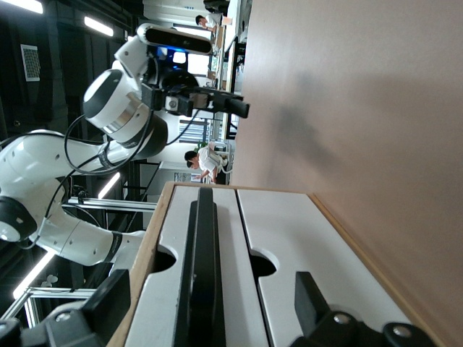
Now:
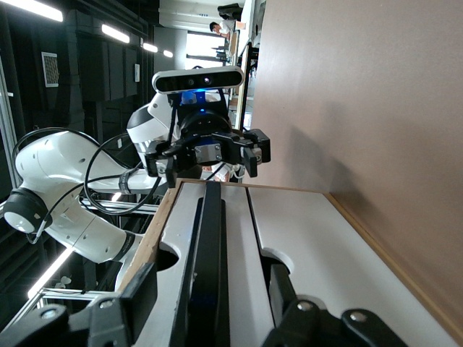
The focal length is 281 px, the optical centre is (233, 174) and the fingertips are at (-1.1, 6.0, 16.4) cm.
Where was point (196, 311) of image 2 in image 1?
[196, 306]
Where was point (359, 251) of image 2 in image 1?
[338, 248]
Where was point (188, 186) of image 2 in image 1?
[181, 189]
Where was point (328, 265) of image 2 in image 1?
[310, 263]
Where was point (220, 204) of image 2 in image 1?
[212, 207]
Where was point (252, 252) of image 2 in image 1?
[241, 252]
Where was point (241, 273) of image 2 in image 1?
[232, 272]
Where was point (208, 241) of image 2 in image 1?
[204, 243]
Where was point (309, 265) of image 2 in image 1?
[293, 263]
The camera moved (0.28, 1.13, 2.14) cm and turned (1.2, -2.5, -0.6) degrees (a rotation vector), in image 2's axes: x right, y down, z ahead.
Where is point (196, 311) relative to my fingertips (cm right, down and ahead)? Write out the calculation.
In image 1: (196, 306)
Lens distortion: small
Without the rotation = (196, 306) rotated by (-1.2, 2.5, 0.6) degrees = (207, 312)
Shift in x = 207 - 196 = 11 px
Pixels from centre = 207 - 233 = -26 px
Depth = (focal length · move right - pixels from centre · move ahead) / shift = (281 · 0.28 - (-26) · 2.14) / 11 = (78.68 - (-55.64)) / 11 = 134.32 / 11 = 12.2 cm
Right of the camera = (x - centre x) · depth / focal length = (196 - 233) · 12.2 / 281 = -1.6 cm
Down from the camera = (y - centre y) · depth / focal length = (311 - 174) · 12.2 / 281 = 5.9 cm
From the fingertips = (right, down, depth) - fingertips = (-1.6, 5.9, 12.2) - (-1.1, 6.0, 16.4) = (-0.5, -0.1, -4.2) cm
Between the fingers? maybe
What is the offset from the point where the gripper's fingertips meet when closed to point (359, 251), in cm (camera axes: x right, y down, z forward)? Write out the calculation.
In image 1: (338, 248)
Lens distortion: small
Without the rotation = (338, 248) rotated by (-1.2, 2.5, 0.6) degrees = (352, 257)
Shift in x = 352 - 359 = -7 px, too small to triangulate
Depth by eye ≈ 22.9 cm
Right of the camera = (x - centre x) · depth / focal length = (359 - 233) · 22.9 / 281 = 10.3 cm
Down from the camera = (y - centre y) · depth / focal length = (251 - 174) · 22.9 / 281 = 6.3 cm
From the fingertips = (right, down, depth) - fingertips = (10.3, 6.3, 22.9) - (-1.1, 6.0, 16.4) = (11.4, 0.3, 6.5) cm
Between the fingers? no
